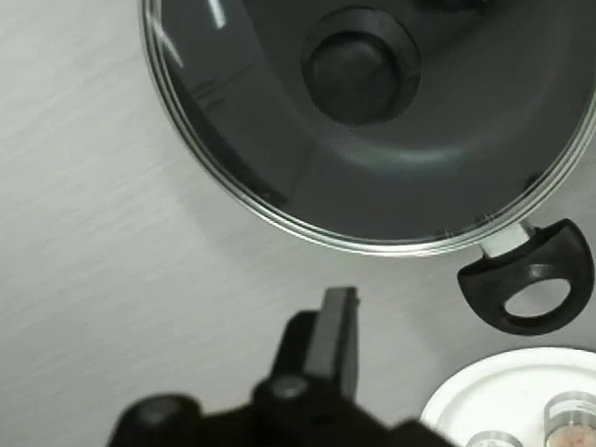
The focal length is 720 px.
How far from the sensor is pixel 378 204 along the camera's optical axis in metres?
0.475

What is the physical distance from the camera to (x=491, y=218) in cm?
42.3

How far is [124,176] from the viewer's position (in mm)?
593

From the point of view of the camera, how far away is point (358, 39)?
1.092 ft

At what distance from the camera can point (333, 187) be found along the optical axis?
0.476 m

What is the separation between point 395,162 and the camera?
50.3cm

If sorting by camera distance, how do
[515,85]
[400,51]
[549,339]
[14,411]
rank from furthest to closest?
1. [14,411]
2. [549,339]
3. [515,85]
4. [400,51]

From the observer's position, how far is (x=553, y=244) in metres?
0.402

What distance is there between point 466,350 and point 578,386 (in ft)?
0.308

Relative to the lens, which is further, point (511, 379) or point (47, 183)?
point (47, 183)

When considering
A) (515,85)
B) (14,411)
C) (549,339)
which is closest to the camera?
(515,85)

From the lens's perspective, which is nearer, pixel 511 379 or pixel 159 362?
pixel 511 379

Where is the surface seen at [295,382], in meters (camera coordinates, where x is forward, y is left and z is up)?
(0.117, 0.000, -0.025)

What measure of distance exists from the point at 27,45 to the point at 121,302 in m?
0.221

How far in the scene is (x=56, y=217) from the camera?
0.631m

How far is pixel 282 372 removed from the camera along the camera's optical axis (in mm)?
122

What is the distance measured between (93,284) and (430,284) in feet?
0.958

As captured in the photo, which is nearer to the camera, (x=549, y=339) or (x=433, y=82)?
(x=433, y=82)

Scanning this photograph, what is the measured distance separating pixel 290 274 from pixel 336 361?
0.463 m

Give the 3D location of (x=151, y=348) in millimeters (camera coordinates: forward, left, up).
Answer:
(670, 127, -111)

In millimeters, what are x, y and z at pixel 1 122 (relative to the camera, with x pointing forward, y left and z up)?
(601, 223, 77)

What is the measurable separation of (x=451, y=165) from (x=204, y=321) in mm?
268

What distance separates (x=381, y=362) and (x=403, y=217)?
18.4 cm
